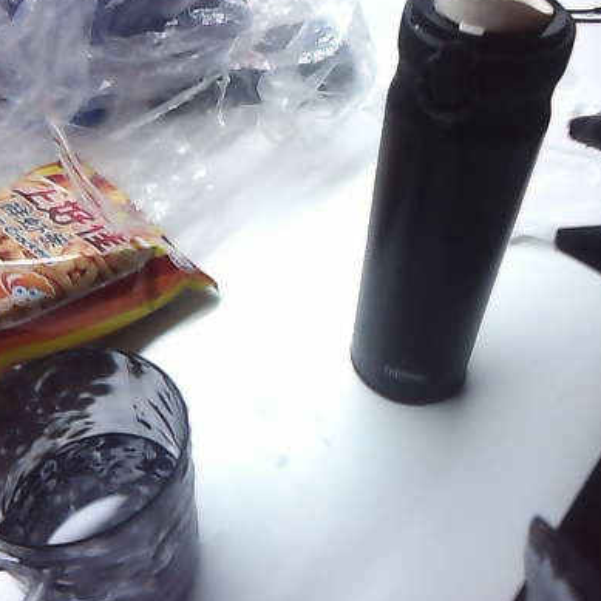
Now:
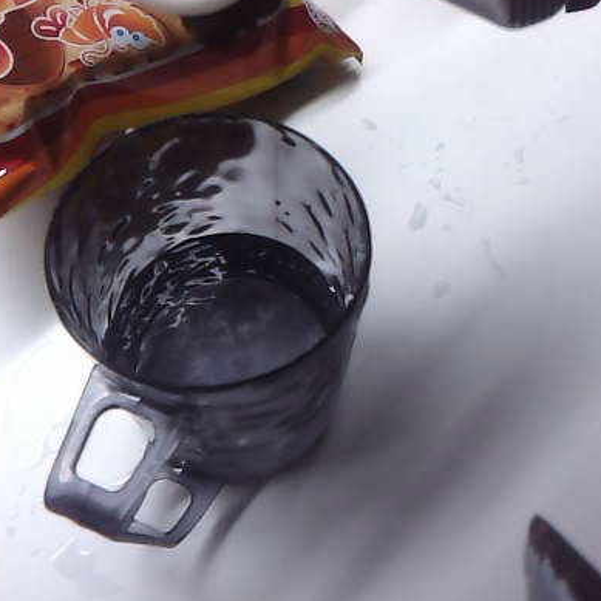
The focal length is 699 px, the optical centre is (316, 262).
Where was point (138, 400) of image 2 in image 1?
[17, 561]
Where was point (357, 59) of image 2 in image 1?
[214, 288]
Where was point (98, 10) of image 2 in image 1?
[2, 276]
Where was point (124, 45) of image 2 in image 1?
[22, 299]
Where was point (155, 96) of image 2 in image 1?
[48, 333]
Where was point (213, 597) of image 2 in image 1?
out of view
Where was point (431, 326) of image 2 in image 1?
[275, 494]
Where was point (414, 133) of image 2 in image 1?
[260, 341]
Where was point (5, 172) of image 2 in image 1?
out of view
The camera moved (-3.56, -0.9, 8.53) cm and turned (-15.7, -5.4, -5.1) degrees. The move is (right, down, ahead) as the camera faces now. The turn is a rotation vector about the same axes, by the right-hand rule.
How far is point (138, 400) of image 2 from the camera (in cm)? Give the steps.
In image 1: (17, 561)
Lens distortion: small
Without the rotation = (17, 561) rotated by (15.7, 5.4, 5.1) degrees = (95, 326)
Parallax in y = 326 - 400 = -74 px
Pixels from centre = 326 - 262 = 64 px
Depth = (focal length × move down - pixels from centre × move ahead) / parallax = (699 × (-0.9) - 64 × 8.53) / (-74) = (-629.1 - 545.92) / (-74) = -1175.02 / (-74) = 15.9 cm
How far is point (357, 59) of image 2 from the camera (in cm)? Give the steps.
In image 1: (214, 288)
Lens distortion: small
Without the rotation = (214, 288) rotated by (15.7, 5.4, 5.1) degrees = (286, 88)
Parallax in x = 286 - 357 = -71 px
Pixels from centre = 286 - 316 = -30 px
Depth = (focal length × move right - pixels from centre × move ahead) / parallax = (699 × (-3.56) - (-30) × 8.53) / (-71) = (-2488.44 - (-255.9)) / (-71) = -2232.54 / (-71) = 31.4 cm
